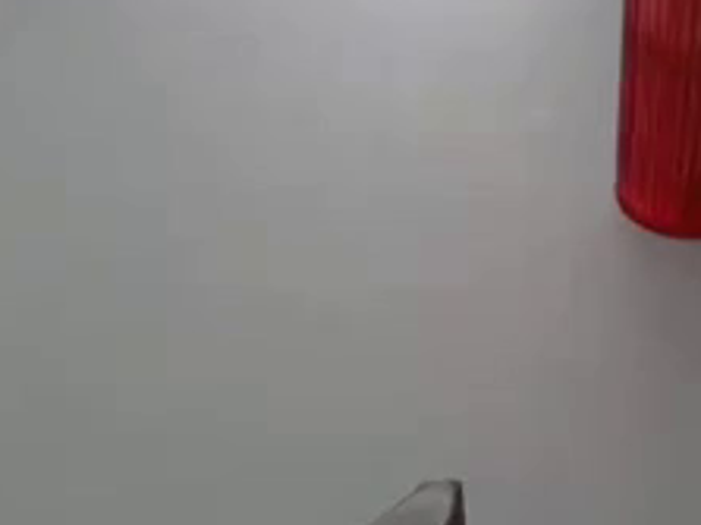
Question: Checking: how far is pixel (548, 1) from my camera right now? I need it in mm.
Answer: 477 mm.

Question: Checking: how far is pixel (498, 432) from my camera right now? I need it in mm.
Answer: 273 mm.

Question: Checking: how far is pixel (102, 429) from my camera right now? I need it in mm.
Answer: 296 mm.

Question: Checking: how far is pixel (67, 39) from my camera right now? I need it in mm.
Answer: 498 mm.

Question: Checking: how far is pixel (86, 473) from my camera right now? I need it in mm.
Answer: 283 mm.

Question: Checking: how far is pixel (234, 271) from my camera right now? I need it in mm.
Answer: 344 mm.

Question: In this photo, does pixel (391, 451) lie less than 400 mm from the point the shot was taken from?
Answer: Yes.

